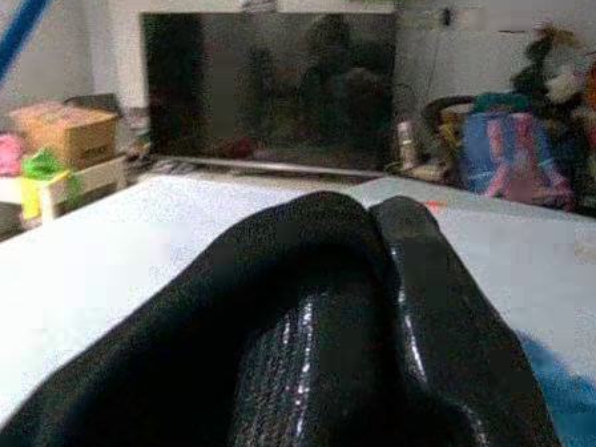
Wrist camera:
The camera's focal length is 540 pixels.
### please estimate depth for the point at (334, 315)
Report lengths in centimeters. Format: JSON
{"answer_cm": 6.2}

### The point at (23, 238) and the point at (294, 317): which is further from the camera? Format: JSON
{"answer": "point at (23, 238)"}

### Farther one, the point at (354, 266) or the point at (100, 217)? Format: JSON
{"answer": "point at (100, 217)"}

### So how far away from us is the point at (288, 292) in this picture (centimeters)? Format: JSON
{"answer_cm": 6.5}

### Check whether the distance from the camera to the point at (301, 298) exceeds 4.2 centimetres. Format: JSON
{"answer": true}

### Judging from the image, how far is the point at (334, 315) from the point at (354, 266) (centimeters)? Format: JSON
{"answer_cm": 0.9}

